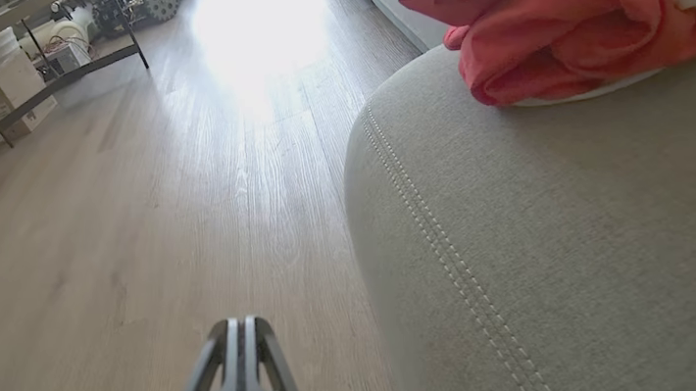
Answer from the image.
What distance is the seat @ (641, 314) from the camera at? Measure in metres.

0.206 metres

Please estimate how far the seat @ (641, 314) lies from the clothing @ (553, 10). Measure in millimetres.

138 millimetres

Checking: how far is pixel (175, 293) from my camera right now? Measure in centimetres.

84.6 centimetres

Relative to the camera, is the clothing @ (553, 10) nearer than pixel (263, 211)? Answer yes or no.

yes

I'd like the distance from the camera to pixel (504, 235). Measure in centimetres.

26.2 centimetres

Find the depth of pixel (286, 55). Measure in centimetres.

171.0 centimetres

